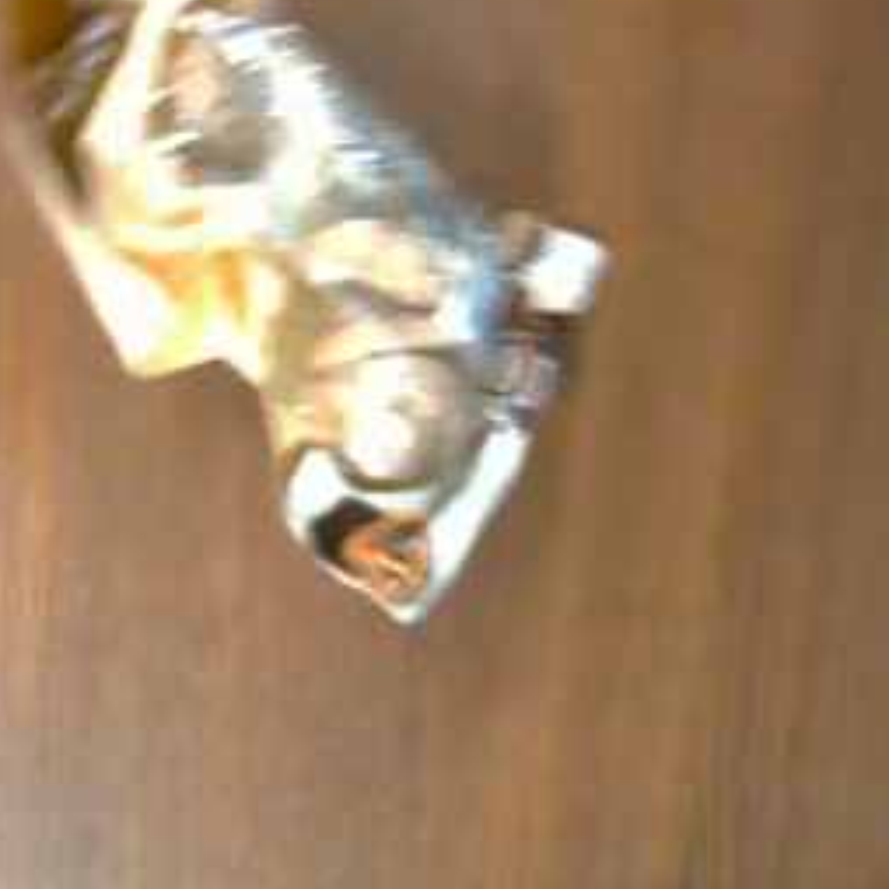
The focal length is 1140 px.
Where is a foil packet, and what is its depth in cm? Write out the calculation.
Location: (281, 250)
Edges: (127, 369), (370, 102)
Apparent size = √((370 − 127)² + (369 − 102)²) = 361 px
True size ≈ 9.4 cm
Depth = focal length × true size ÷ apparent size = 1140 × 9.4 ÷ 361 = 29.7 cm
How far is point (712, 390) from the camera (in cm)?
37.3
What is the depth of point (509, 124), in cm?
34.0
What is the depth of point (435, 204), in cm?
29.8
